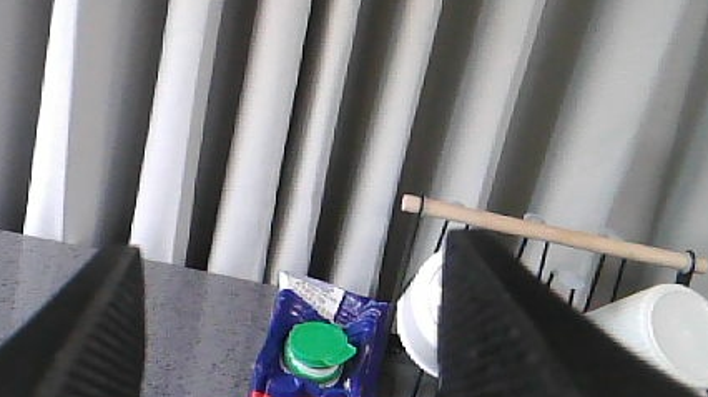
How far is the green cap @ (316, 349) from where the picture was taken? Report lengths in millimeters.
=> About 409 millimeters from the camera.
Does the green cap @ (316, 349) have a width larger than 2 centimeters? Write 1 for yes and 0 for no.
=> 1
